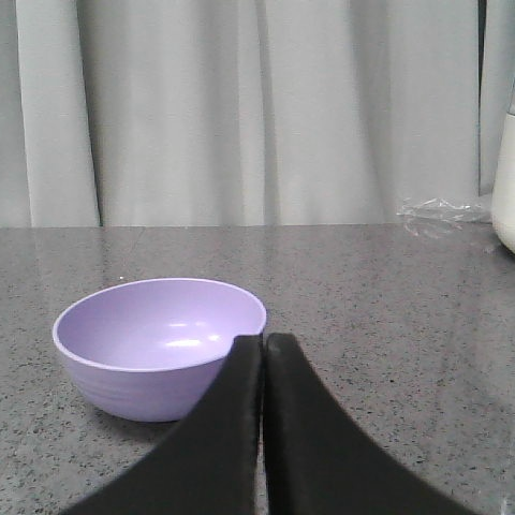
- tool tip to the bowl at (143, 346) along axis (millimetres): 231
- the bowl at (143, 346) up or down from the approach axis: down
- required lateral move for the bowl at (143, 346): left
